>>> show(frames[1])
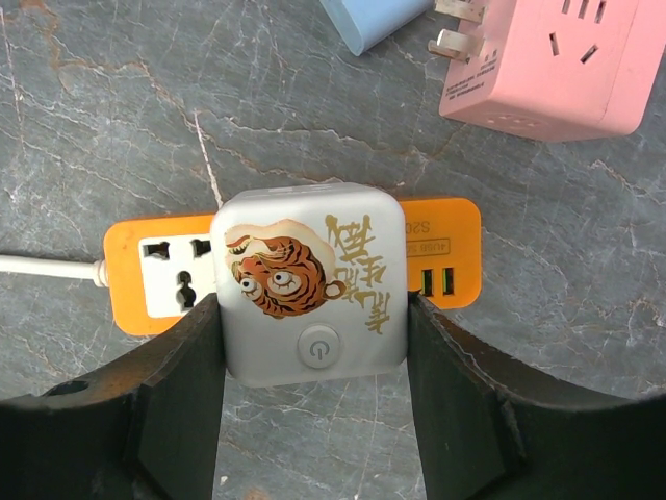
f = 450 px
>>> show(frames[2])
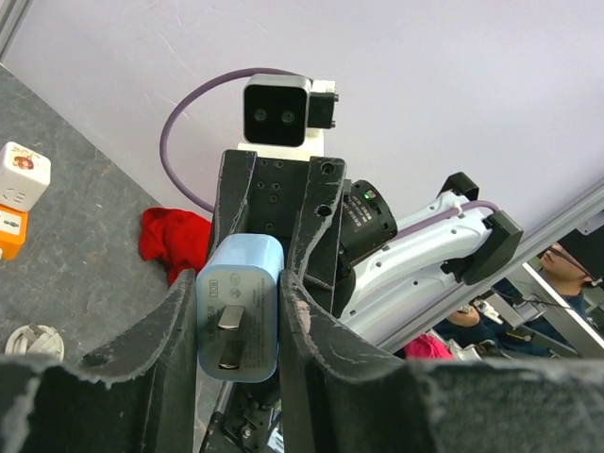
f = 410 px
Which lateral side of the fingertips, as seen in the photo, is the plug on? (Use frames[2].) Left
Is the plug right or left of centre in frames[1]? Right
